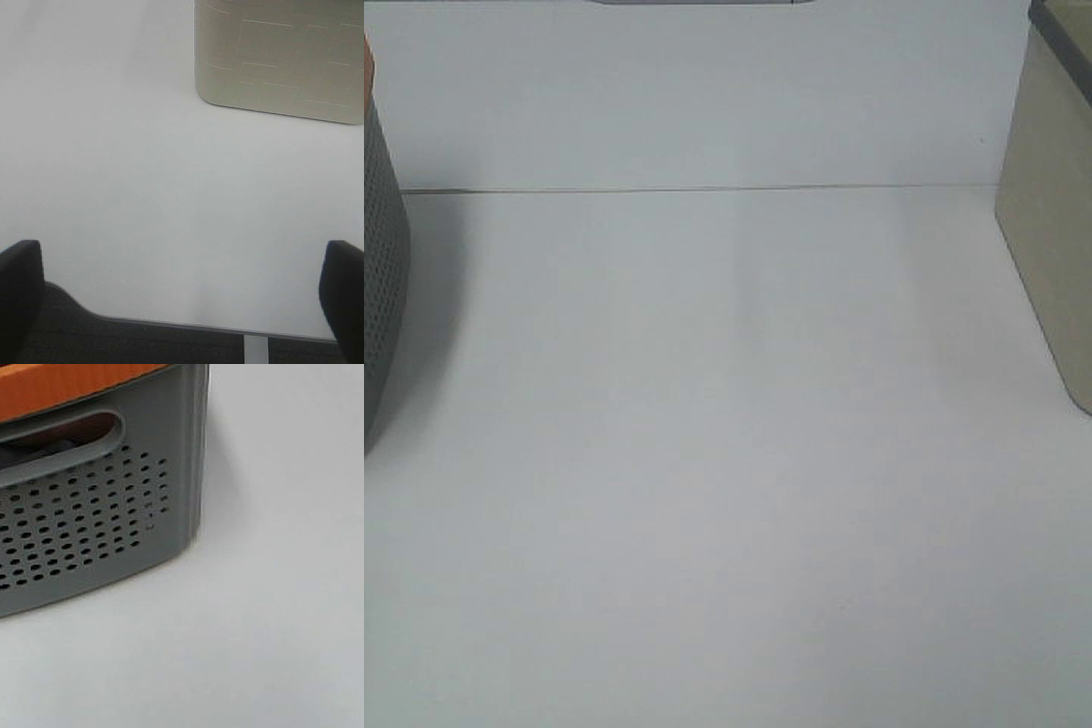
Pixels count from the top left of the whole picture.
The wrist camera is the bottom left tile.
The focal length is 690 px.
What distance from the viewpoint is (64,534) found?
1.267 feet

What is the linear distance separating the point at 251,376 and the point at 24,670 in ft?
1.03

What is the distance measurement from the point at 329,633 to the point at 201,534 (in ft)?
0.35

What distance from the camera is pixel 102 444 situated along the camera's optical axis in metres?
0.34

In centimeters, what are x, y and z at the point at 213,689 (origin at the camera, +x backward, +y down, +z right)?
(-39.9, 8.1, 1.8)

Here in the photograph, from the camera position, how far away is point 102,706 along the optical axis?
1.291ft

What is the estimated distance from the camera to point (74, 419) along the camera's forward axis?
1.025 ft

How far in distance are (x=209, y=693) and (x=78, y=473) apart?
14.7cm

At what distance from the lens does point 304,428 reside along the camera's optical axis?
0.53 meters

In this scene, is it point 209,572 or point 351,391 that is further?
point 351,391

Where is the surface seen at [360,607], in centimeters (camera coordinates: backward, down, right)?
(-43.2, 3.7, 10.7)

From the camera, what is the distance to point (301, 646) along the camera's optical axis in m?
0.42

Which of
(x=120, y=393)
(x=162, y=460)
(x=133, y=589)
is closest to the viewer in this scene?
(x=120, y=393)

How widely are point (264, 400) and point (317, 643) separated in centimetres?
22.2

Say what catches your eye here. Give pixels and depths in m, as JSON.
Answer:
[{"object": "grey perforated basket", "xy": [21, 543], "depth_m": 0.374}]

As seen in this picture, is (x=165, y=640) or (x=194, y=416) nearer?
(x=194, y=416)

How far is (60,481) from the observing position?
1.140 ft

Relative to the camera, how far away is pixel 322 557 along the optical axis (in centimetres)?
45.7
